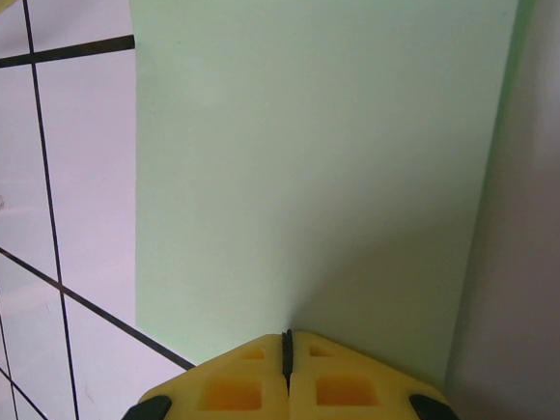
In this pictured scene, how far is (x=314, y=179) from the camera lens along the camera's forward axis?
0.270ft

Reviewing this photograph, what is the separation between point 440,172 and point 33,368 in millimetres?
257

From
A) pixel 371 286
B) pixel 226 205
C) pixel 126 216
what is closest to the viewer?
pixel 371 286

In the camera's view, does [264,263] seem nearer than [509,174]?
No

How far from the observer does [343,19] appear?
7.2cm

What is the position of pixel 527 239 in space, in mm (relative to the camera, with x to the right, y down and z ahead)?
(39, 5, 60)

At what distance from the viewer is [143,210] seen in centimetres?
12.4

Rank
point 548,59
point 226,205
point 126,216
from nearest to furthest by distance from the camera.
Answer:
point 548,59 < point 226,205 < point 126,216

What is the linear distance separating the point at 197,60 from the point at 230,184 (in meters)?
0.03

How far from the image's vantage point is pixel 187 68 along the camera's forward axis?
0.10 meters

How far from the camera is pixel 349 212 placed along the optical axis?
7.9 cm

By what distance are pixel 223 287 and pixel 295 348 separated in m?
0.03

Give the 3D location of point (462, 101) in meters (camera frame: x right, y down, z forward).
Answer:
(0.030, -0.018, 0.062)

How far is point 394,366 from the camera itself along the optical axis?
78mm

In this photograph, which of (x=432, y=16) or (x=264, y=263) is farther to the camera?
(x=264, y=263)

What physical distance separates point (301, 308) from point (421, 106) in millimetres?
52

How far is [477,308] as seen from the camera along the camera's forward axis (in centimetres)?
6.7

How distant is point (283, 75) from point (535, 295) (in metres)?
0.06

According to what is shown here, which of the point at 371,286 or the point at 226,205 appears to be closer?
the point at 371,286

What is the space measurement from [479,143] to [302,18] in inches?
1.67

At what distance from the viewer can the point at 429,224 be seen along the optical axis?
0.227 ft

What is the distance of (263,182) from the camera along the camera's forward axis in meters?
0.09

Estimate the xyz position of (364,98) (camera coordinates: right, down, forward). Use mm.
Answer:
(16, -21, 72)
